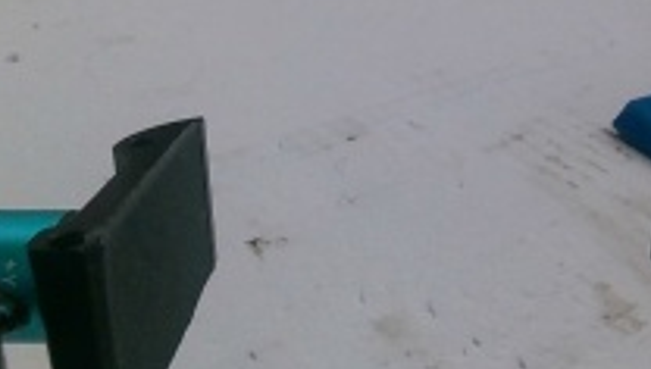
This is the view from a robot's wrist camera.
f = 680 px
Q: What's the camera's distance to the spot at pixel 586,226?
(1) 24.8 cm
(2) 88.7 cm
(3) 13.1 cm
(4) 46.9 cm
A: (1)
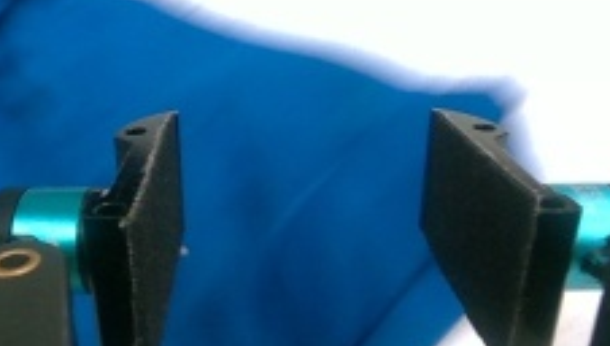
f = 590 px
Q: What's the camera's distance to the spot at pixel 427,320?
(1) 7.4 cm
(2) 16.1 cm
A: (2)
